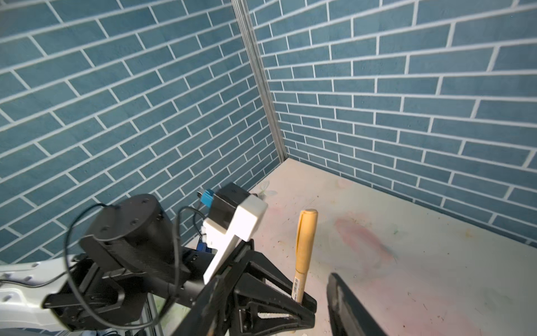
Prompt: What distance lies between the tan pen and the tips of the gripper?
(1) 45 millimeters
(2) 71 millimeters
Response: (2) 71 millimeters

